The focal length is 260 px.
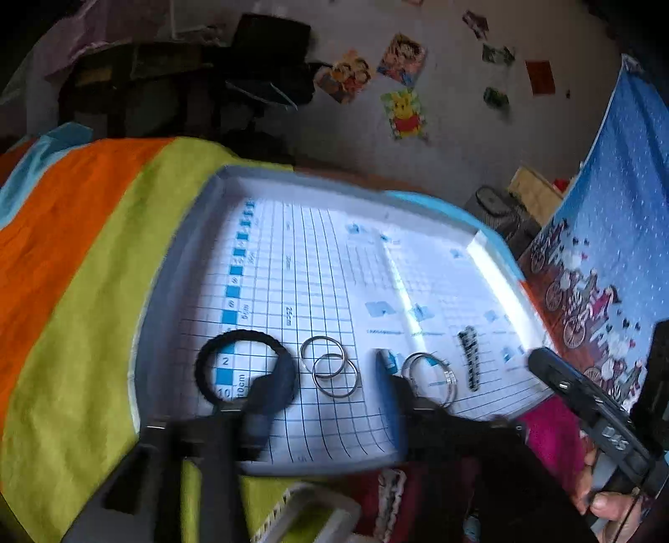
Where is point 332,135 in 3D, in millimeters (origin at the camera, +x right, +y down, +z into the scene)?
(10, -1119, 1611)

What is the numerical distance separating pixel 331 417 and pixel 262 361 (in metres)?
0.05

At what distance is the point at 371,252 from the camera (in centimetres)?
24.7

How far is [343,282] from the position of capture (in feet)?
0.68

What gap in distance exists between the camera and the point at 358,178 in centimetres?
42.0

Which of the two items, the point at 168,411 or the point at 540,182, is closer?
the point at 168,411

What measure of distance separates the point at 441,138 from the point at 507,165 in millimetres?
734

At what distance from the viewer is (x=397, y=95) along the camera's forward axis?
1369mm

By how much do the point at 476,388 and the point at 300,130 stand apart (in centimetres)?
188.7

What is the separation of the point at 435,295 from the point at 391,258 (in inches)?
2.28

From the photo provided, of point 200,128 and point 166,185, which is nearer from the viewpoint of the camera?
point 166,185

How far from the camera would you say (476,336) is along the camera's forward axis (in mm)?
218

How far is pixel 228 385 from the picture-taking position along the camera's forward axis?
0.13 m

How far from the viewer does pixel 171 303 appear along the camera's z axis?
130 mm

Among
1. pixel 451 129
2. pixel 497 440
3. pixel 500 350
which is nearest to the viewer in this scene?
pixel 497 440

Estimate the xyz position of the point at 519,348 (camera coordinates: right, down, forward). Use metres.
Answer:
(0.215, 0.066, 0.231)

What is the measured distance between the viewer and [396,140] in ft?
5.36
